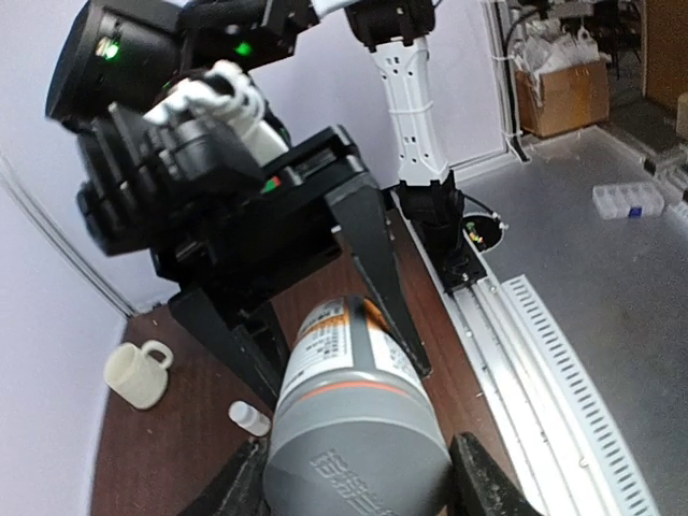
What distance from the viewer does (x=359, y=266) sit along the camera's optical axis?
130 millimetres

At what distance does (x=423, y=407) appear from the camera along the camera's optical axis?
3.67 inches

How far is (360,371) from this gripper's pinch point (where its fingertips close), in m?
0.03

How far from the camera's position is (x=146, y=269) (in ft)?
2.52

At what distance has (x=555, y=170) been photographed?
0.61 metres

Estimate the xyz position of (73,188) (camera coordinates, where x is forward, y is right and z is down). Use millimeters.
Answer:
(598, -596, -171)

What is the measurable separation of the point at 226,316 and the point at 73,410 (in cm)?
70.1

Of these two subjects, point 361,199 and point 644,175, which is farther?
point 644,175

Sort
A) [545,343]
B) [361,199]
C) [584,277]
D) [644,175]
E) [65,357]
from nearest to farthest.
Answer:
1. [361,199]
2. [545,343]
3. [584,277]
4. [644,175]
5. [65,357]

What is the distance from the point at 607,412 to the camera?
320 mm

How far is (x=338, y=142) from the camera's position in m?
0.14

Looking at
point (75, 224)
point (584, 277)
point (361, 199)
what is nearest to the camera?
point (361, 199)

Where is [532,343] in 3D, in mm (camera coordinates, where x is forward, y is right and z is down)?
(419, 228, 95)

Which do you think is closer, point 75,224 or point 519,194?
point 519,194

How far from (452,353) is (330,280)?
0.866 ft

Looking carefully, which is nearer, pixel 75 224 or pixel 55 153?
pixel 55 153

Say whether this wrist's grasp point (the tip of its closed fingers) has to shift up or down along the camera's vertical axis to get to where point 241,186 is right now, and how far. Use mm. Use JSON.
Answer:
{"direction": "up", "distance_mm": 74}

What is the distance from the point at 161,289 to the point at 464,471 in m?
0.89

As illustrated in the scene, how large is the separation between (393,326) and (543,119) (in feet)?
2.51

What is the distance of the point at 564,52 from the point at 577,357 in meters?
0.63

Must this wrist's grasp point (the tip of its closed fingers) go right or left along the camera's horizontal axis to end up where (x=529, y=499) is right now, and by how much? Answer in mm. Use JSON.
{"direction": "right", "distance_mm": 184}

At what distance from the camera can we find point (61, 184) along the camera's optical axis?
58.4 cm

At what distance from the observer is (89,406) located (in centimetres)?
58.3

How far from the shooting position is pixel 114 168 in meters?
0.06

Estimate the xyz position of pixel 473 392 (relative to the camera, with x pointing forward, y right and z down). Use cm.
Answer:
(41.1, 14.6, 15.2)

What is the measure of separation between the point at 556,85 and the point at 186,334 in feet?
3.10

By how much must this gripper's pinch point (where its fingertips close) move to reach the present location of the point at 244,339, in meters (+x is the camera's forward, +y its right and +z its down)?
(0.046, -0.045, -0.025)
